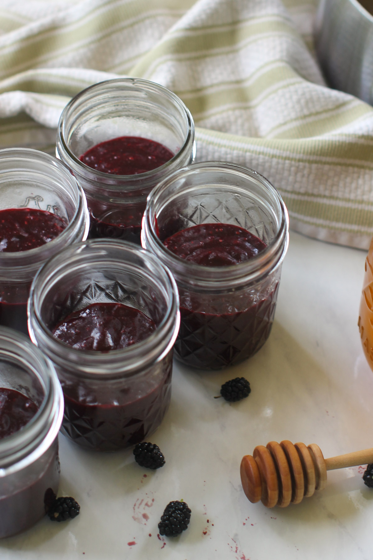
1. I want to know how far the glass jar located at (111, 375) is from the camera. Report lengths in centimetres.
Approx. 41.2 centimetres.
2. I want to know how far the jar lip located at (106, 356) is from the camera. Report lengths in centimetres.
Approx. 40.3 centimetres.
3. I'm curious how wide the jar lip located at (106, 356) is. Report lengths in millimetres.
Approx. 69 millimetres.
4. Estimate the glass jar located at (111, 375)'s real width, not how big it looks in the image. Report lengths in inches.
Approx. 2.6 inches.
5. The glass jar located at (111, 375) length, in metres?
Approx. 0.101 metres.
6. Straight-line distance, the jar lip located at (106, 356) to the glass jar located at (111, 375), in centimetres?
Approx. 1.3 centimetres.
